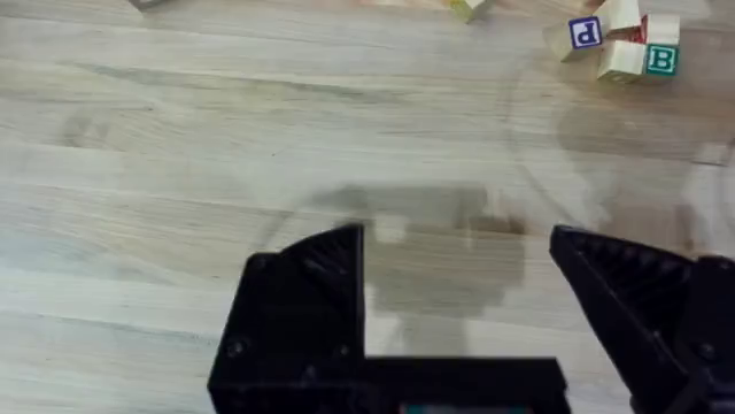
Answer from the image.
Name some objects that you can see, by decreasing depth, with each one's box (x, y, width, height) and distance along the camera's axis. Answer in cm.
- wooden alphabet block: [543, 16, 60, 46]; 40.3 cm
- wooden alphabet block: [597, 40, 50, 43]; 40.1 cm
- wooden alphabet block: [633, 14, 48, 32]; 40.0 cm
- wooden alphabet block: [645, 45, 34, 35]; 39.8 cm

